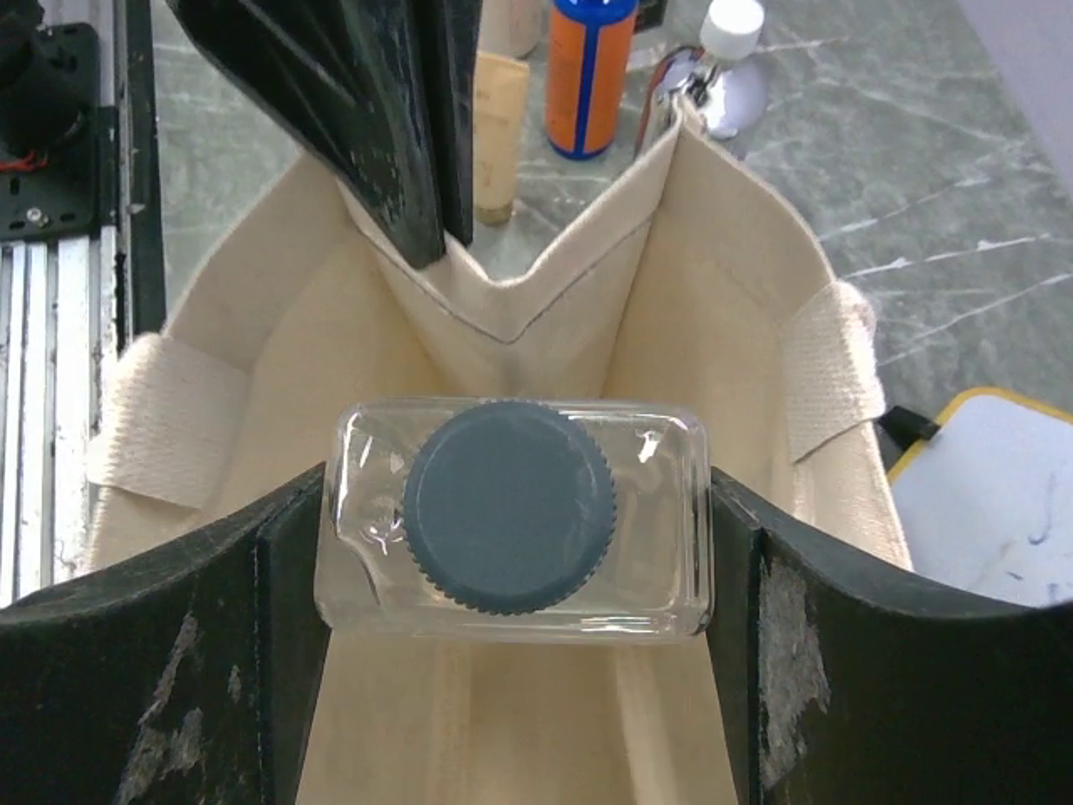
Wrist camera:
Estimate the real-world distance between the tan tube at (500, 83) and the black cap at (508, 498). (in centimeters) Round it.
Roughly 34 cm
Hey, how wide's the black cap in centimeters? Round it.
Roughly 3 cm
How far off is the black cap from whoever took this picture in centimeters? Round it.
Roughly 11 cm
